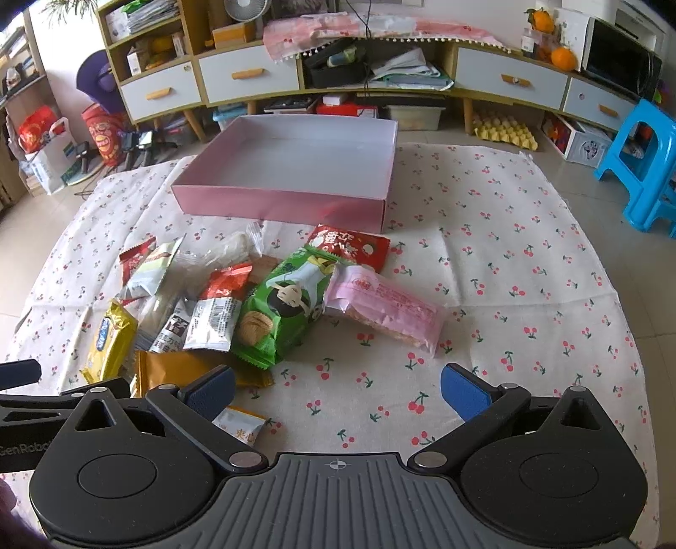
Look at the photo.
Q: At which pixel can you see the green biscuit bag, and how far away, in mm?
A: <283, 313>, 221 mm
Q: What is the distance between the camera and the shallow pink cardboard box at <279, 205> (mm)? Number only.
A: 316
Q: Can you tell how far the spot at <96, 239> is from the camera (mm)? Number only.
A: 355
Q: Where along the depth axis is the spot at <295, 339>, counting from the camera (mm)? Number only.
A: 234
